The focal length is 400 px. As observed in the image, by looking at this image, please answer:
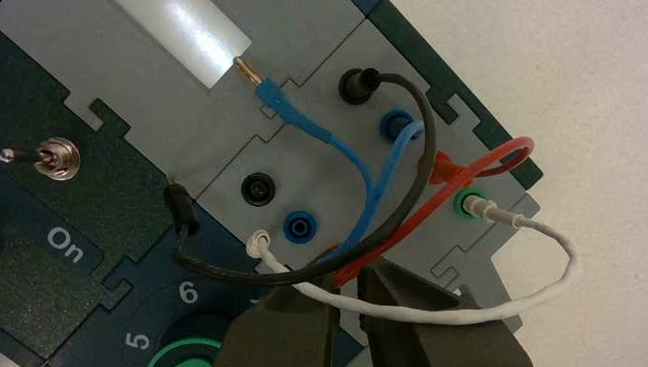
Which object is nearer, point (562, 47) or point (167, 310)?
point (167, 310)

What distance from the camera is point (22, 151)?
13.5cm

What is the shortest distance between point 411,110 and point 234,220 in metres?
0.084

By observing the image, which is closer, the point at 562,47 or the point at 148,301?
the point at 148,301

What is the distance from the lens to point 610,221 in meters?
0.267

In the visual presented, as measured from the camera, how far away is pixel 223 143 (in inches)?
6.23

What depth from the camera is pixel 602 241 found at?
26.9cm

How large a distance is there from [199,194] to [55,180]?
57mm

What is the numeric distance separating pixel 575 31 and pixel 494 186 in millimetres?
144

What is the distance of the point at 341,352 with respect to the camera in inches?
6.96

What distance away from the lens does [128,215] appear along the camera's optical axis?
0.161 meters

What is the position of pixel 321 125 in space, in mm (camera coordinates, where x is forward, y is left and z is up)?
(159, 1, 23)

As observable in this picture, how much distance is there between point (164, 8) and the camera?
0.149 metres

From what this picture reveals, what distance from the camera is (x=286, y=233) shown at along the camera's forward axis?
16.4cm

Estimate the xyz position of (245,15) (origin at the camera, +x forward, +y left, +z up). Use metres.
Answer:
(0.151, 0.029, 0.063)

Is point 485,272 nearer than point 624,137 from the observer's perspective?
Yes

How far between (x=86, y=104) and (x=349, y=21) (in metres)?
0.105

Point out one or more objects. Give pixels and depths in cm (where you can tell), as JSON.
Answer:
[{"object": "black wire", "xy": [431, 148]}, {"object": "blue socket", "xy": [397, 126]}, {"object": "blue wire", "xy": [352, 155]}, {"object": "green socket", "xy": [472, 203], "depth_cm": 15.9}, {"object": "red wire", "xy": [484, 167]}, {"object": "white wire", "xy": [456, 316]}]
